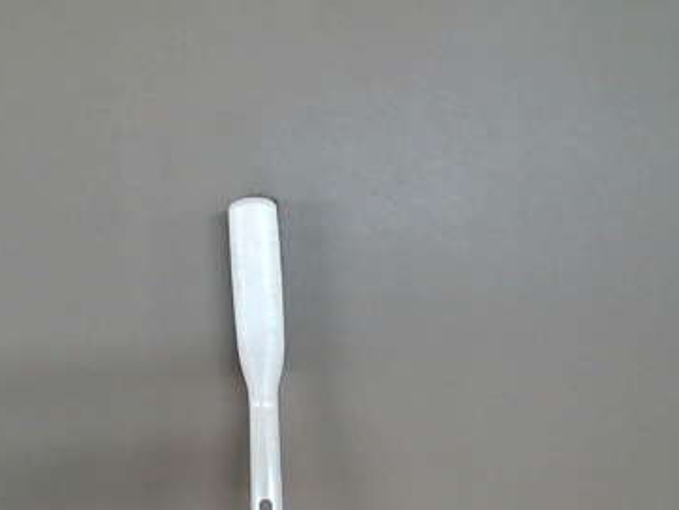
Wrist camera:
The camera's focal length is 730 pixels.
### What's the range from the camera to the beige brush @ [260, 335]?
Close to 22.2 in.

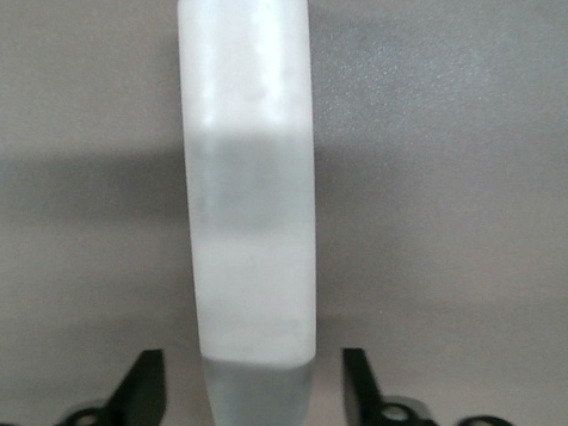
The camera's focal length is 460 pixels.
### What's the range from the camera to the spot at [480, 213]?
Close to 7.2 in.

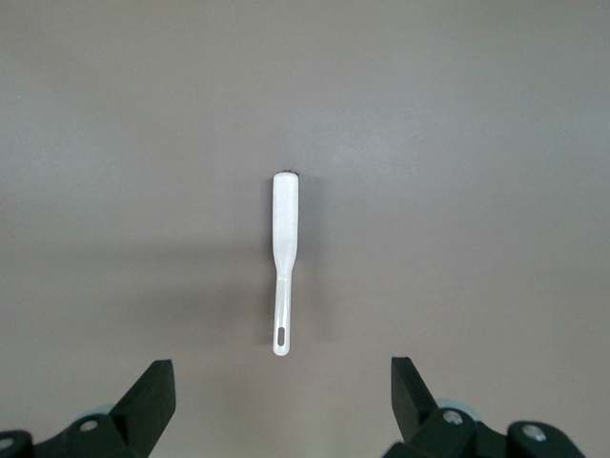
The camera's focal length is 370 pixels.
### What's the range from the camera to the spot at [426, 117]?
Close to 23.4 in.

